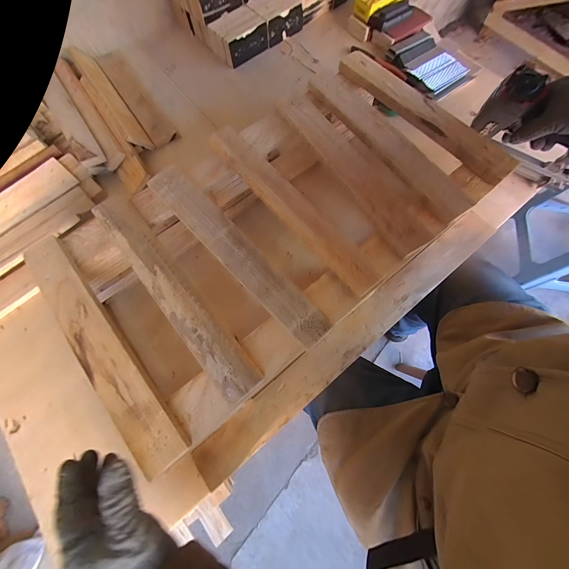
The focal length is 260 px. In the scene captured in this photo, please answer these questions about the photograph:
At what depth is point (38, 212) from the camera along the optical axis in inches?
20.26

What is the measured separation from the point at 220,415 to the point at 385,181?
0.401 metres

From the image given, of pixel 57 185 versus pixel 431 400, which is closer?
pixel 431 400

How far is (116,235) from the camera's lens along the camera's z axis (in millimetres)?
368

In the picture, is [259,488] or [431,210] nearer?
[431,210]

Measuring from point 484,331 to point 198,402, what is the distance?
1.613 ft

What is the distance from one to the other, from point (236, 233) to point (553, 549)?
373mm

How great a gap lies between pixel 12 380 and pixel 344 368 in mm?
553

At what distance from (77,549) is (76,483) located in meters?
0.056

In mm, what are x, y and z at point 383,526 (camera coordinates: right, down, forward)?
(137, 334, 359)

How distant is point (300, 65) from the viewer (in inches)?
25.83

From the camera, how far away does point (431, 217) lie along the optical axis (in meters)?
0.389

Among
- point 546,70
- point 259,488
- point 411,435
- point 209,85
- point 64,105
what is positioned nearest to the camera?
point 411,435

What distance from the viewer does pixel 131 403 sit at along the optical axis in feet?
0.964

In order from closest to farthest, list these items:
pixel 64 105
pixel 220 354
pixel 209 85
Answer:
pixel 220 354 < pixel 64 105 < pixel 209 85

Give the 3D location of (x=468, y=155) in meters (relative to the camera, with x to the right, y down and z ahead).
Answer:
(0.289, -0.202, 0.408)

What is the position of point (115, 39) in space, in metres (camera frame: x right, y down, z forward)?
(-0.435, -0.630, 0.668)

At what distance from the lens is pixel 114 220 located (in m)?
0.376

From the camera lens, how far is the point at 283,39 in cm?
68.0

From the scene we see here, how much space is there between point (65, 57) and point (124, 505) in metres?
0.905

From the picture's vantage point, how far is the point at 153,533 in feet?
0.804

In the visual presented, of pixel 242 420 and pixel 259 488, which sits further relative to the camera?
pixel 259 488

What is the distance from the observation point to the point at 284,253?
20.14 inches
